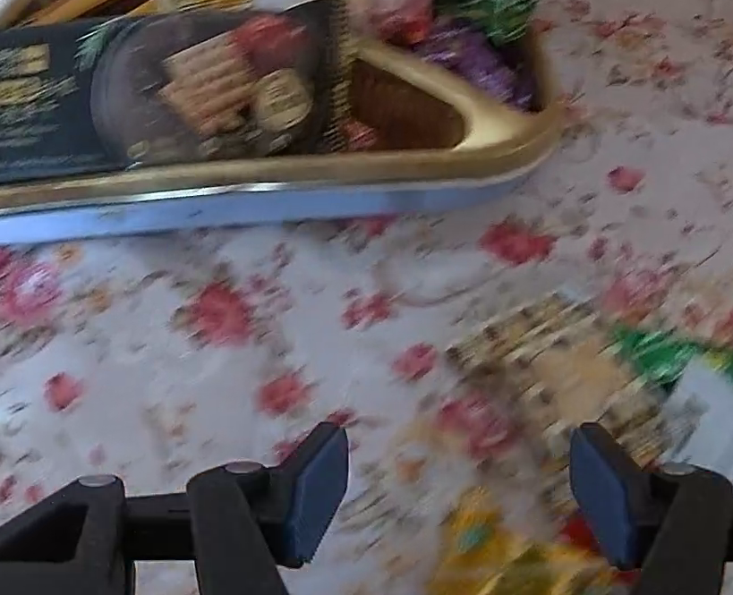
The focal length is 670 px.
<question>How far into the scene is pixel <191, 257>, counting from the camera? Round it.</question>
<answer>9 inches</answer>
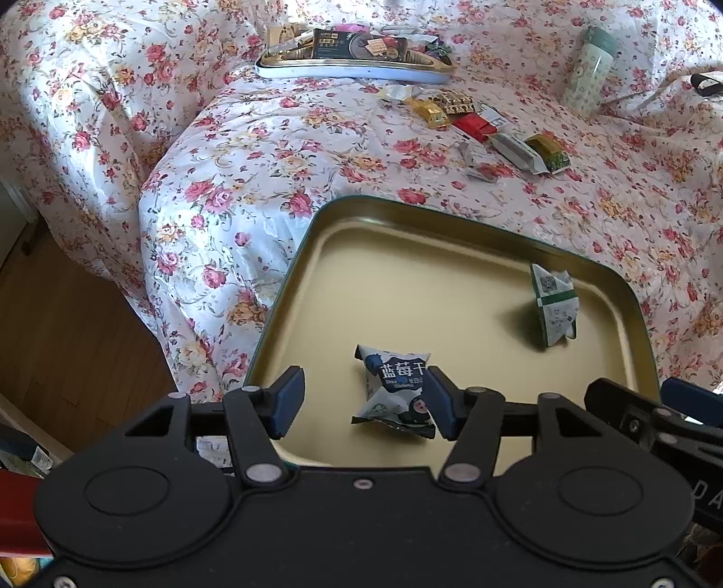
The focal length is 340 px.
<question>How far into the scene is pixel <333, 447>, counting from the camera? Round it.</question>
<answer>8 inches</answer>
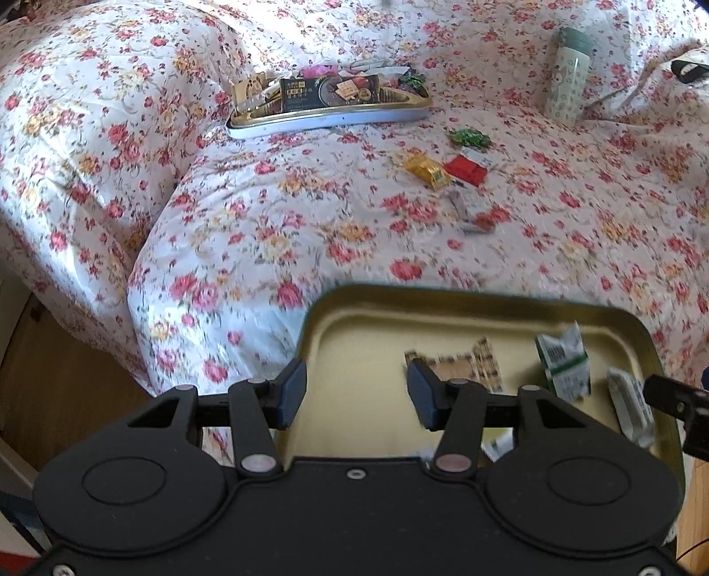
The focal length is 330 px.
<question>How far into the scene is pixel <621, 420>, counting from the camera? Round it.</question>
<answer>7 inches</answer>
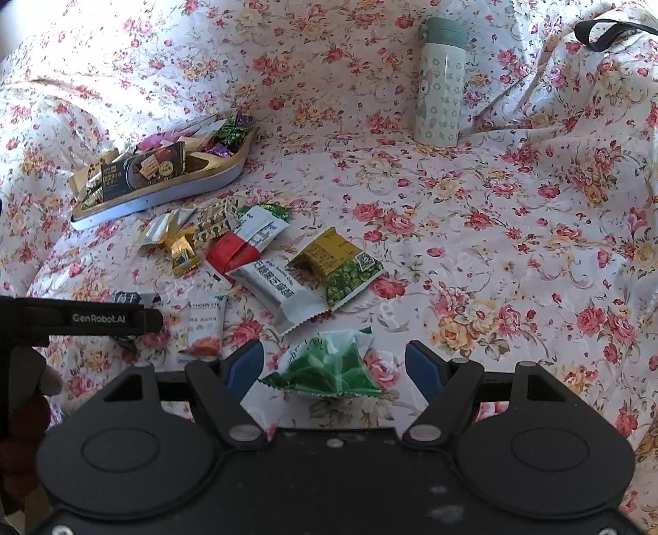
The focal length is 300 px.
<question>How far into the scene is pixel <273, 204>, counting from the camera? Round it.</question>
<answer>11 inches</answer>
